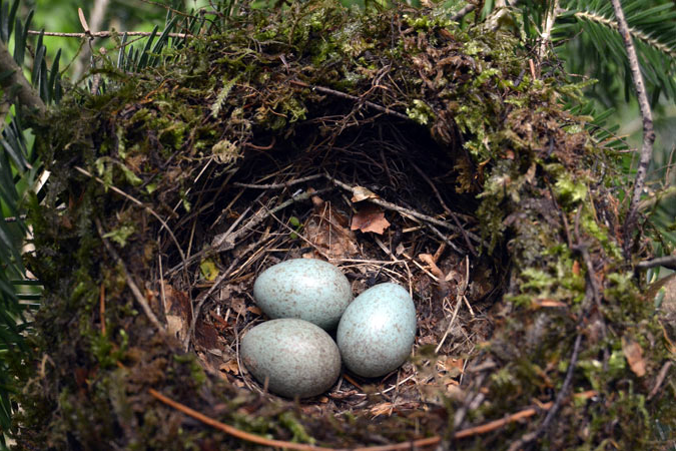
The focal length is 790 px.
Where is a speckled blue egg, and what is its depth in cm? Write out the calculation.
Position in the image: (291, 357)
Edge pixels: (240, 342), (339, 372)
Size in the image = sqrt((339 - 240)^2 + (372 - 342)^2) = 103 px
Actual size ≈ 2.9 cm
Distance = focal length * actual size / size in the image = 790 * 2.9 / 103 = 22.2 cm
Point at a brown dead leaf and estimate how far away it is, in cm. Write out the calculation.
Position in the image: (330, 234)
Edge pixels: (313, 209), (348, 257)
Size in the image = sqrt((348 - 313)^2 + (257 - 209)^2) = 59 px
Actual size ≈ 1.9 cm
Distance = focal length * actual size / size in the image = 790 * 1.9 / 59 = 25.4 cm
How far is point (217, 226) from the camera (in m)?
0.246
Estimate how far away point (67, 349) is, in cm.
18.4
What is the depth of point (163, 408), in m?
0.175
